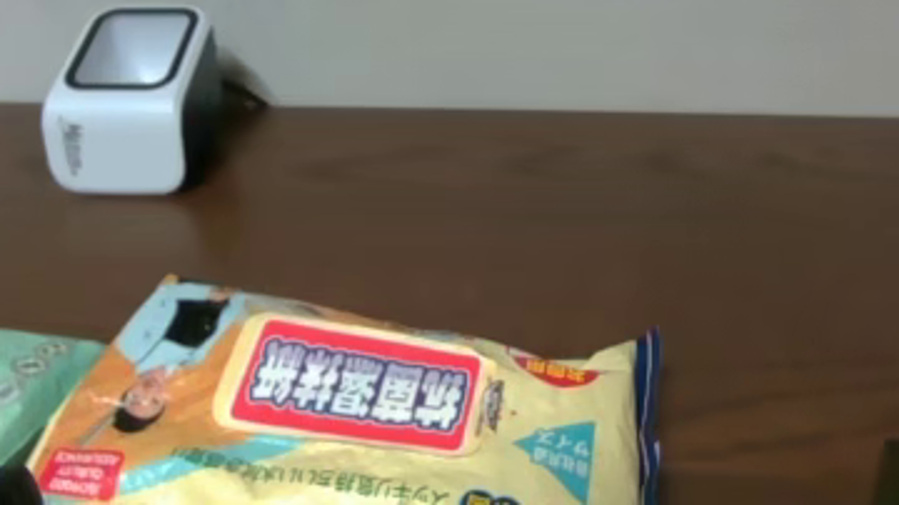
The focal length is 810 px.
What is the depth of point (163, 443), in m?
0.267
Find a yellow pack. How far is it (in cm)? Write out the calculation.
Position in the image: (298, 431)
Endpoints: (100, 361), (656, 504)
Size in pixels = √((656 - 100)² + (504 - 361)²) = 574 px
Real size ≈ 19.9 cm
Distance = focal length · real size / size in pixels = 810 · 19.9 / 574 = 28.1 cm
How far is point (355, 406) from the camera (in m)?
0.274
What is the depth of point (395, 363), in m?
0.286
